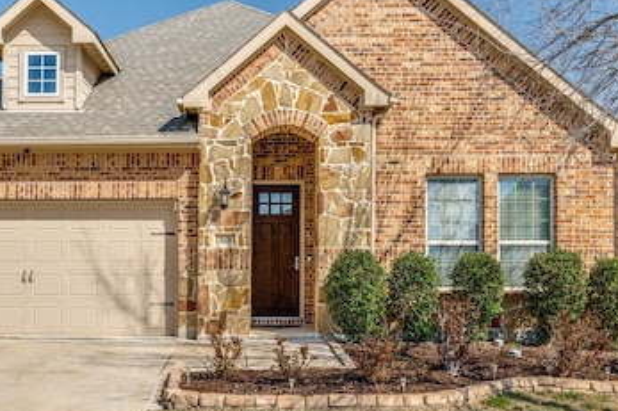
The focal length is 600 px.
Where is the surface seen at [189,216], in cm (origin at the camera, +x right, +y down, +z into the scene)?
(-202, 18, 992)

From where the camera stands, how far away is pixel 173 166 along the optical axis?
991 centimetres

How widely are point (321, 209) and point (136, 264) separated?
3.27 m

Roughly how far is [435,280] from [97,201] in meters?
5.70

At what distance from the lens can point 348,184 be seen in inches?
403

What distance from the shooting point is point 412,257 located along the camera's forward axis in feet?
32.6

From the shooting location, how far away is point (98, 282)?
9.75 metres

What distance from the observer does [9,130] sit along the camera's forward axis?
9.61 m

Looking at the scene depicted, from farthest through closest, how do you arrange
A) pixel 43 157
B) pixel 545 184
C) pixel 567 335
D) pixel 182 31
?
pixel 182 31 → pixel 545 184 → pixel 43 157 → pixel 567 335

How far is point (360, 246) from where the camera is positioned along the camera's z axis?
10.2 m

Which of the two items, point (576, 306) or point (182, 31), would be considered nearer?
point (576, 306)

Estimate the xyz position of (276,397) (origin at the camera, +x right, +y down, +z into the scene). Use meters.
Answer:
(-0.34, 1.98, 6.12)

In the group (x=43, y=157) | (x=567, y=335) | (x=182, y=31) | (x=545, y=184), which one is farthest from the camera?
(x=182, y=31)

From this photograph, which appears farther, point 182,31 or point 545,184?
point 182,31

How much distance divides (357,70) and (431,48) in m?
2.01

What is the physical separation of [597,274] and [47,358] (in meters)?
8.55

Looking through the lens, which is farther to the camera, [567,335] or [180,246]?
[180,246]

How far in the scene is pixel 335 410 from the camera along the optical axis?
6120 millimetres

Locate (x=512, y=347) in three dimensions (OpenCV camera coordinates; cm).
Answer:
(304, 219, 970)

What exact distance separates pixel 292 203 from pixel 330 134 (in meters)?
2.22

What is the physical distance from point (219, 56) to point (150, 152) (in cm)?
382

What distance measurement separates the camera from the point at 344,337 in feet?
31.6

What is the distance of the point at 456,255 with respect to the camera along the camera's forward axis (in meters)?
11.1
